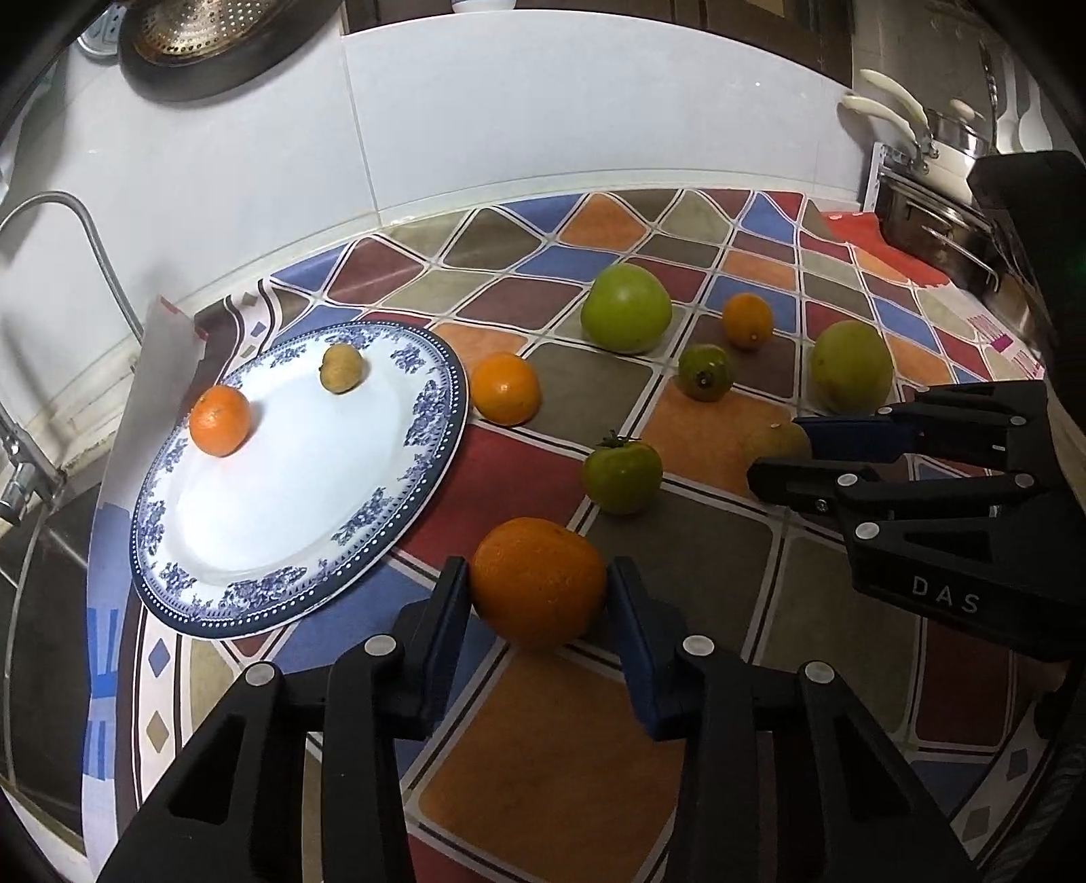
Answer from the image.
**If paint floods the photo upward from the bottom, does the small fruit at (624, 470) stay clear of it longer than the green fruit at (628, 305)?**
no

**Suppose the photo fades out column by column, beginning on the right. Is the blue-patterned white plate at (243, 541) gone before the middle of the picture?**
no

**Suppose someone stood far beyond both objects, looking straight back toward the camera. Which would be farther from them, the green fruit at (628, 305) or the orange at (537, 574)?**
the orange

**Of the two sideways gaps around the blue-patterned white plate at (243, 541), is the gap to the left border the smaller one?**
yes

